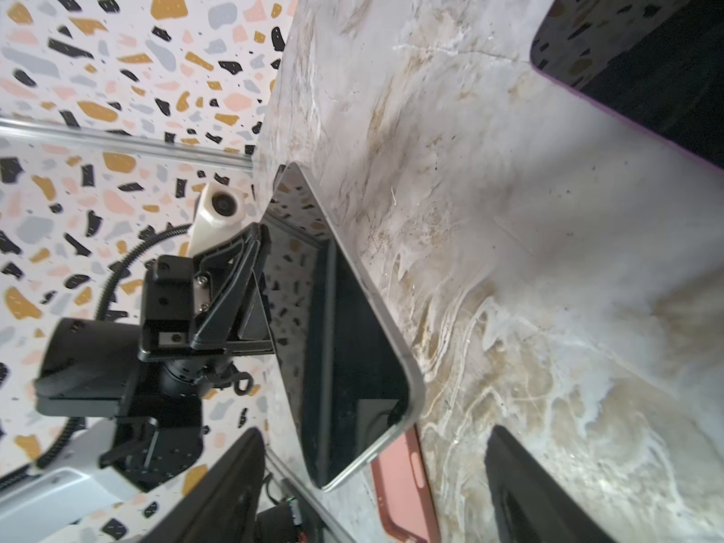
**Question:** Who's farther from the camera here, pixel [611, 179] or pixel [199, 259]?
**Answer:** pixel [199, 259]

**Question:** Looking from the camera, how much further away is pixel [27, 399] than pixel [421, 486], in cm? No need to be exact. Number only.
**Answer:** 40

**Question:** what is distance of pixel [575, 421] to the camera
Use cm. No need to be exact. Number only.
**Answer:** 13

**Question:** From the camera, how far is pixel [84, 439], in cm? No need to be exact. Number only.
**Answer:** 29

